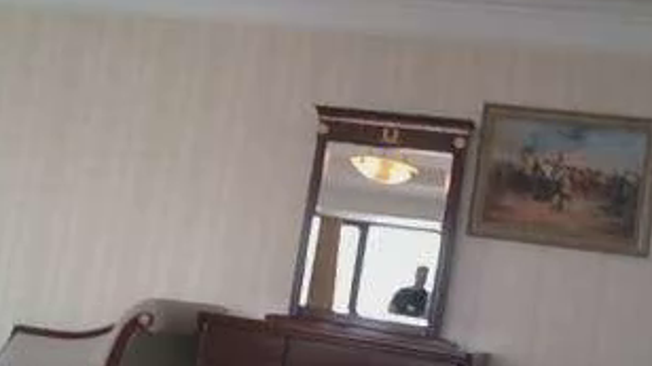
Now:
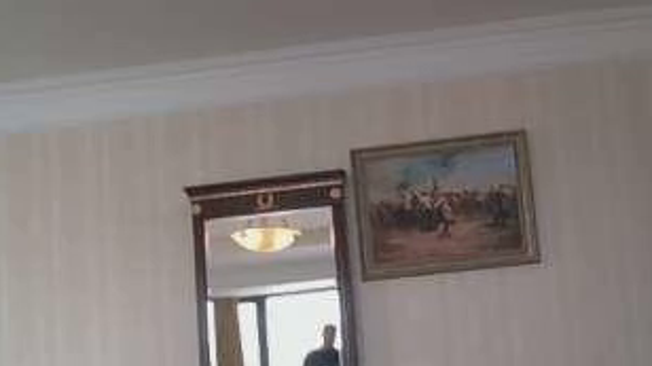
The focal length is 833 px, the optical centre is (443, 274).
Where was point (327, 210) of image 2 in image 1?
[447, 157]
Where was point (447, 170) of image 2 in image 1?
[576, 144]
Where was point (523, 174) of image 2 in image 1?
[651, 165]
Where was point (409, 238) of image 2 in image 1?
[522, 202]
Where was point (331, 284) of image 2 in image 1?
[436, 228]
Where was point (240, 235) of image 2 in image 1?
[359, 161]
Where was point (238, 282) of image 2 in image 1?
[347, 205]
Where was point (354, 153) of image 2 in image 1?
[488, 106]
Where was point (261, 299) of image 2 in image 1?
[365, 226]
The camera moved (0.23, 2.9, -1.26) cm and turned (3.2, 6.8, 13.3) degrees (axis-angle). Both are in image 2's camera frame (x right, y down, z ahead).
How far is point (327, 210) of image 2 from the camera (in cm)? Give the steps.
Match in image 1: (447, 157)
Lens distortion: small
With the camera's turn undone = (447, 157) rotated by (-3.2, -6.8, -13.3) degrees = (327, 217)
Shift in y = 217 - 210 = 7 px, too small to triangulate
Estimated depth: about 366.5 cm
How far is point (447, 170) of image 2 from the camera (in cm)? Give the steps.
Match in image 1: (576, 144)
Lens distortion: small
With the camera's turn undone = (576, 144) rotated by (-3.2, -6.8, -13.3) degrees = (449, 177)
Shift in y = 177 - 170 = 7 px, too small to triangulate
Estimated depth: about 366.8 cm
